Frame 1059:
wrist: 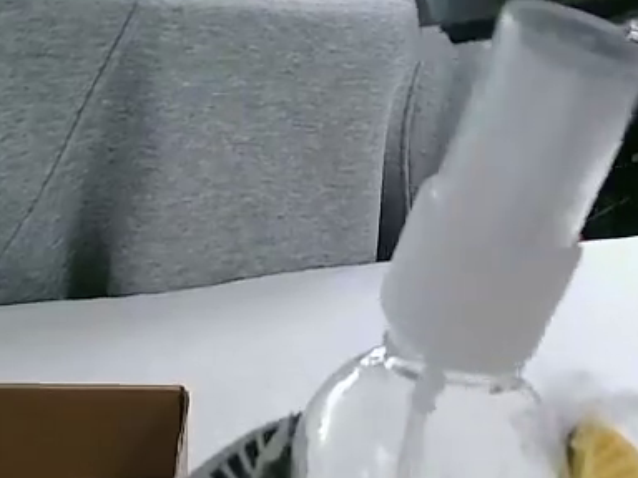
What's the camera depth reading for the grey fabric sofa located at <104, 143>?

52.4 cm

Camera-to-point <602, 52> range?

8.4 cm

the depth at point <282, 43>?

53.2 cm

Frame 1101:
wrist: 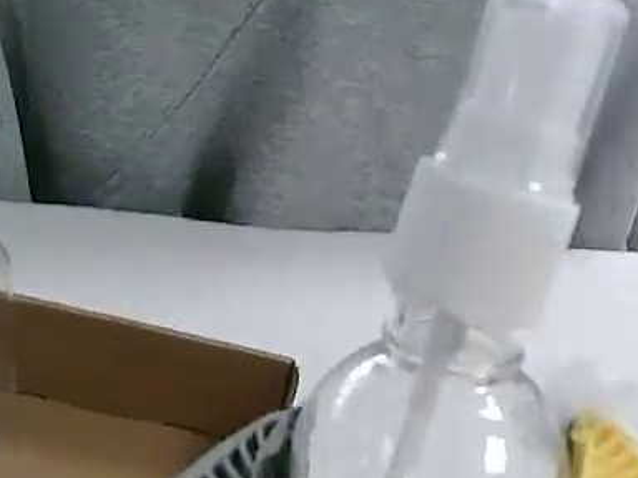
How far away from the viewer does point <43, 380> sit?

36.6 cm

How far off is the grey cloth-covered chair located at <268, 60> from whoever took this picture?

49.8 cm

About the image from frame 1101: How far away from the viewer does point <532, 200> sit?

9.5 cm

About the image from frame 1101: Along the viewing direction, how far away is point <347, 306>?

48.1 cm

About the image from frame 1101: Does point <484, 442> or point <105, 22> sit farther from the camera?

Point <105, 22>

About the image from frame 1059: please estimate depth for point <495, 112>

9.0 cm

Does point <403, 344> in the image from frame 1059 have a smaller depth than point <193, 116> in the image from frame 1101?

Yes

